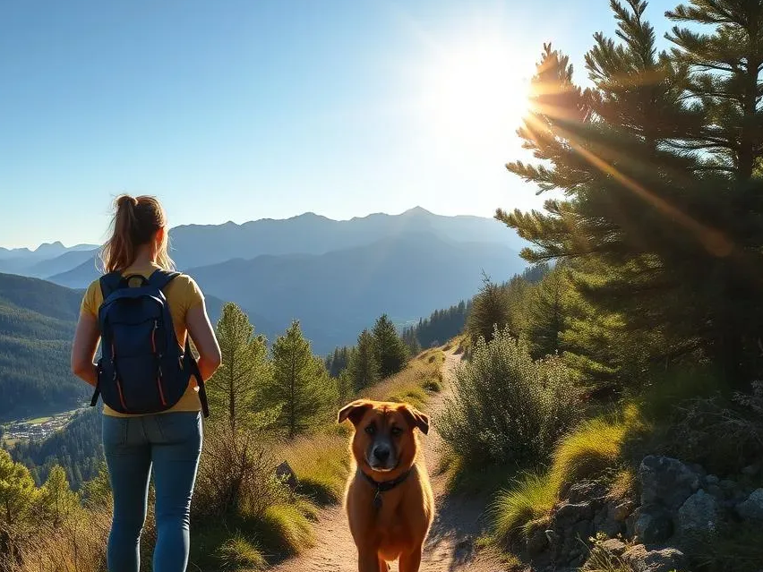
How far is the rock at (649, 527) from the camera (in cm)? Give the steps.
Endpoints: (631, 527), (672, 527)
True span ≈ 28.4 cm
Span in the image = 672 - 631 = 41 px
Focal length ≈ 550 px
Depth = focal length * true span / span in the image = 550 * 28.4 / 41 = 381.0 cm
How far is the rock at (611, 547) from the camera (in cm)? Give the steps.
Endpoints: (597, 541), (622, 555)
True span ≈ 20.1 cm
Span in the image = sqrt((622 - 597)^2 + (555 - 541)^2) = 29 px
Depth = focal length * true span / span in the image = 550 * 20.1 / 29 = 381.2 cm
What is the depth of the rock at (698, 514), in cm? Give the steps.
Endpoints: (676, 514), (721, 514)
True span ≈ 29.0 cm
Span in the image = 721 - 676 = 45 px
Depth = focal length * true span / span in the image = 550 * 29.0 / 45 = 354.4 cm
